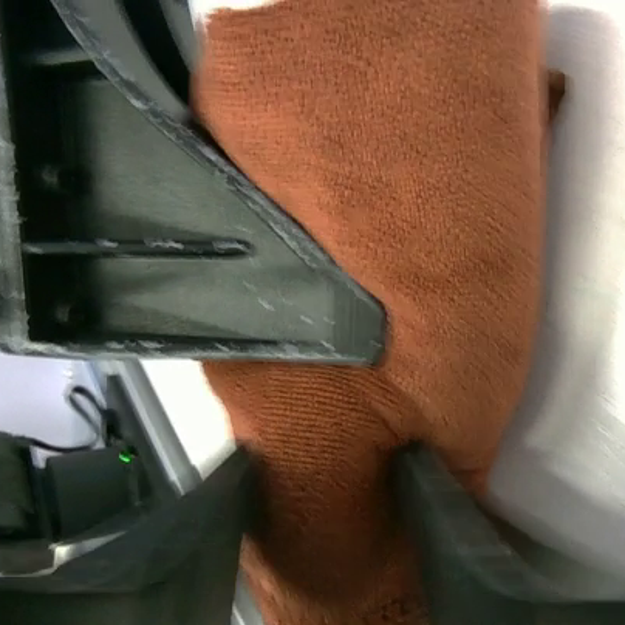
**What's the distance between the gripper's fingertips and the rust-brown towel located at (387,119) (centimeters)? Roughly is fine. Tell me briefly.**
About 8 centimetres straight-line.

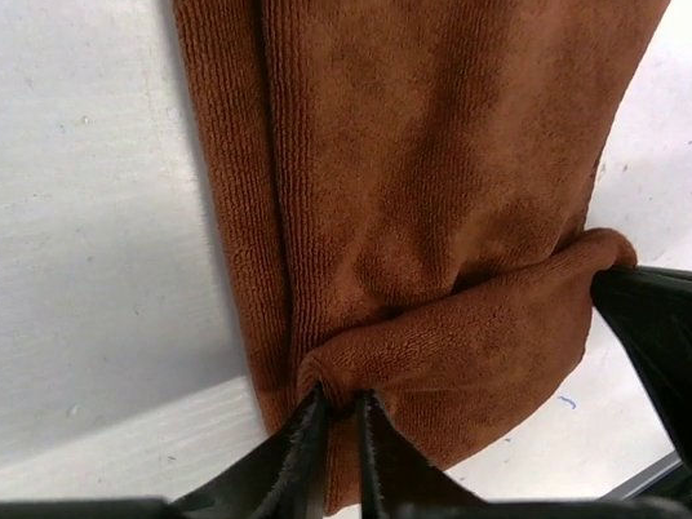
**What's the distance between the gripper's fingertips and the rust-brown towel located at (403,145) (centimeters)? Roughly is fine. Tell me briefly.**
About 7 centimetres straight-line.

